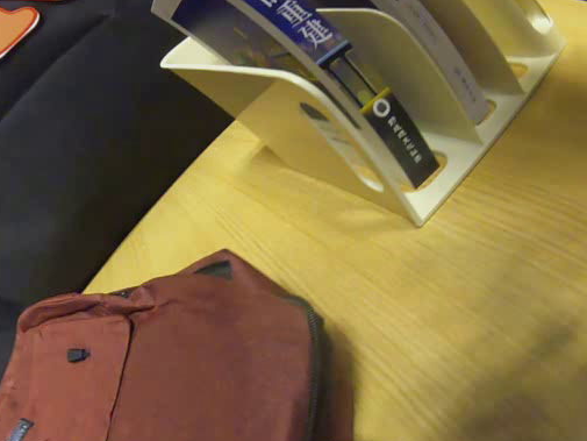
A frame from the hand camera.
The spot at pixel (6, 329) further away than the spot at pixel (287, 194)?
Yes
Is the spot at pixel (300, 287) nearer to the camera than the spot at pixel (517, 251), or the other way round?
The spot at pixel (517, 251)
From the camera's viewpoint, is the spot at pixel (377, 244) closer in than the spot at pixel (389, 100)?
No
For this image, determine the depth of the spot at pixel (372, 371). Give it in cm.
Around 20.8 cm
I'd like to know the distance between the spot at pixel (372, 371) and the spot at pixel (377, 244). Give it in cm.
Around 10.9 cm
